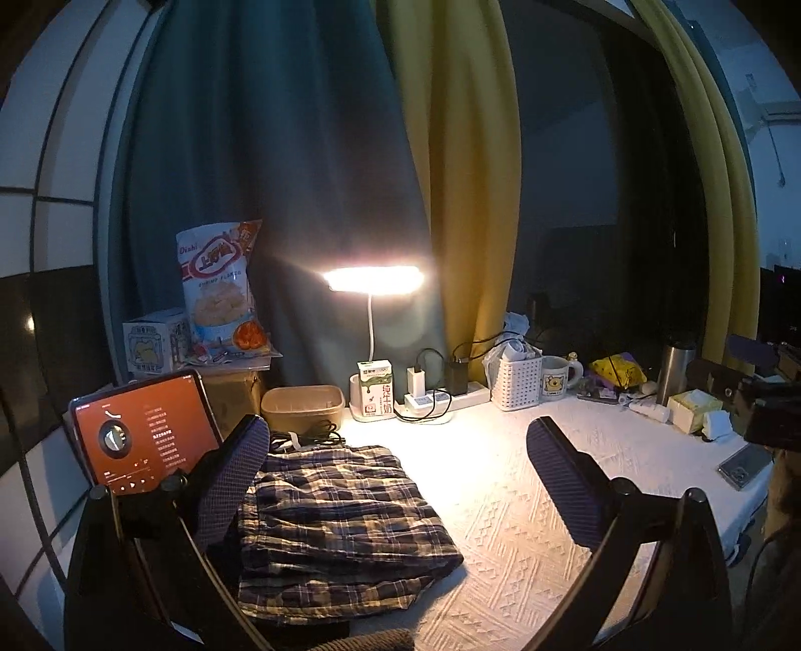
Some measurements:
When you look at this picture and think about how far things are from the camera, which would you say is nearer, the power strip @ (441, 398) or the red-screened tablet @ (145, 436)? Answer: red-screened tablet
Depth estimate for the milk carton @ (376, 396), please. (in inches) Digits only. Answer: 24.1
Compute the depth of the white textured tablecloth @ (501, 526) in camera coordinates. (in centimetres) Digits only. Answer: 32.3
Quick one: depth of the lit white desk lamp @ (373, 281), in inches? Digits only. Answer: 20.4
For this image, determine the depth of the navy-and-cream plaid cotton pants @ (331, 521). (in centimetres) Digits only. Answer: 29.1
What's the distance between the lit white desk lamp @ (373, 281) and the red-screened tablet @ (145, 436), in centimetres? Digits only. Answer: 45.4
